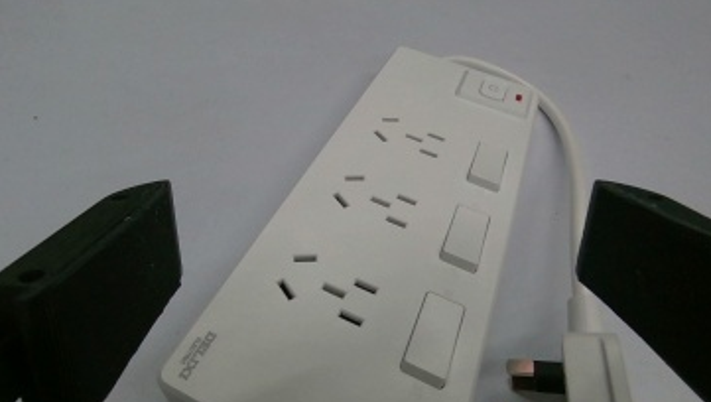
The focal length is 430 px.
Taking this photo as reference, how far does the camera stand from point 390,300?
0.478 feet

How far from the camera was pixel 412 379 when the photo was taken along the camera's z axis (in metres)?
0.130

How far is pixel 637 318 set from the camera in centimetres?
8.2

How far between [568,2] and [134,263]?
429mm

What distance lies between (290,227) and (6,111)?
17.3cm

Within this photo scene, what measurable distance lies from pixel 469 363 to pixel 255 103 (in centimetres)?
17.7

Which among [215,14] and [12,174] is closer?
[12,174]

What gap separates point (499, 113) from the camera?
0.221 metres

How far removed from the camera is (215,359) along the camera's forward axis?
127 millimetres

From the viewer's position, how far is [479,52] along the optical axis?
0.307 meters

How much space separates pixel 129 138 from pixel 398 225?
144mm

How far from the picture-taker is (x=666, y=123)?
278mm

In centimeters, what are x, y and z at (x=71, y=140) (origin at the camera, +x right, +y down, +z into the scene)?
(-14.0, -3.0, 20.7)

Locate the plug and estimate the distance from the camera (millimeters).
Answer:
[572,387], 128 millimeters

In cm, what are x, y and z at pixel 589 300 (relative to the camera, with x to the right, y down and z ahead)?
(8.5, 3.6, 15.6)

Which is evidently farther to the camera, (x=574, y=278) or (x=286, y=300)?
(x=574, y=278)

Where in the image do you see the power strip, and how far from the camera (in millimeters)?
[377, 253], 158 millimeters

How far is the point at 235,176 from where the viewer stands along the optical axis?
0.673ft

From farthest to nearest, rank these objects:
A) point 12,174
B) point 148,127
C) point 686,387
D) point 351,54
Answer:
point 351,54 > point 148,127 > point 12,174 > point 686,387
